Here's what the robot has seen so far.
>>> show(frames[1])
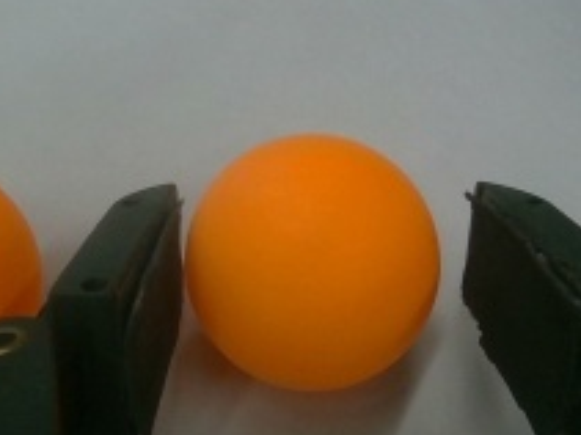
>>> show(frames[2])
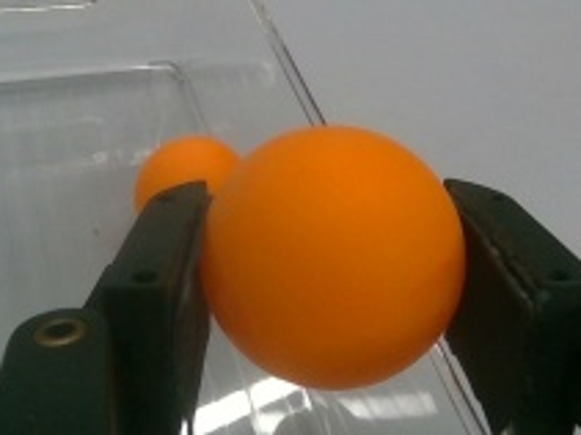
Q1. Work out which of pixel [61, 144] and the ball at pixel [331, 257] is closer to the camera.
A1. It looks like the ball at pixel [331, 257] is nearer.

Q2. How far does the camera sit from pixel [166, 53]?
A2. Maybe 268 mm.

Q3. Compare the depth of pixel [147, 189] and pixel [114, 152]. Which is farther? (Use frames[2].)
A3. Pixel [114, 152] is the farther one.

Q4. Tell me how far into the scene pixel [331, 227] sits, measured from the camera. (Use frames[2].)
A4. Close to 70 mm.

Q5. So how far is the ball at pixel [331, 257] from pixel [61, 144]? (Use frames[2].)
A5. Just about 186 mm.

